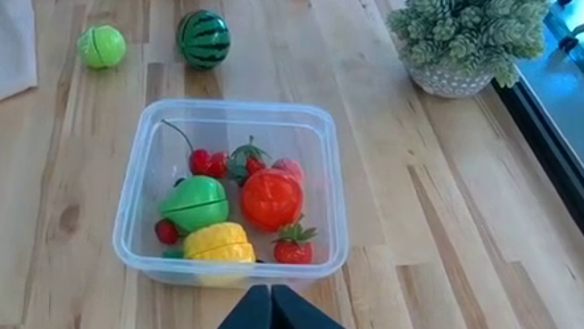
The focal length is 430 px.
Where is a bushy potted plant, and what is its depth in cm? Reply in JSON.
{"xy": [465, 29], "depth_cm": 40.1}
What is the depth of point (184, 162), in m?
0.418
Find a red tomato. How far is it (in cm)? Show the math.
Pixel: (270, 194)
Edges: (240, 200), (302, 200)
Span in the image = 302 - 240 = 62 px
Real span: about 5.3 cm
Distance from the camera = focal length * real span / span in the image = 430 * 5.3 / 62 = 36.8 cm
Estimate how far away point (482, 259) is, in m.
0.376
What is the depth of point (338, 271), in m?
0.369
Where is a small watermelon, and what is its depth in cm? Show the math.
Pixel: (203, 37)
Edges: (191, 14), (216, 64)
Span in the image = sqrt((216 - 191)^2 + (64 - 14)^2) = 56 px
Real span: about 6.0 cm
Distance from the camera = focal length * real span / span in the image = 430 * 6.0 / 56 = 46.1 cm
